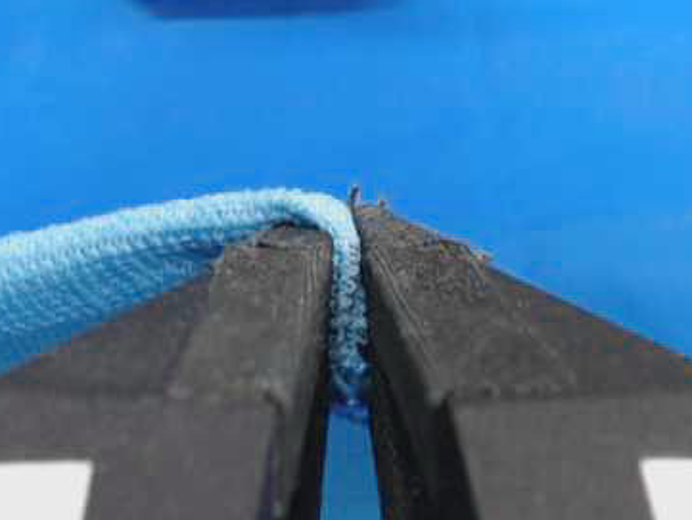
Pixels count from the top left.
estimated depth of the spot at column 635, row 449 (cm)	7.7
the spot at column 451, row 58 depth from viewpoint (cm)	40.0
the spot at column 549, row 438 camera distance (cm)	7.8
the spot at column 497, row 225 range from camera (cm)	36.3
farther target (the spot at column 269, row 48, the spot at column 31, row 482)	spot at column 269, row 48
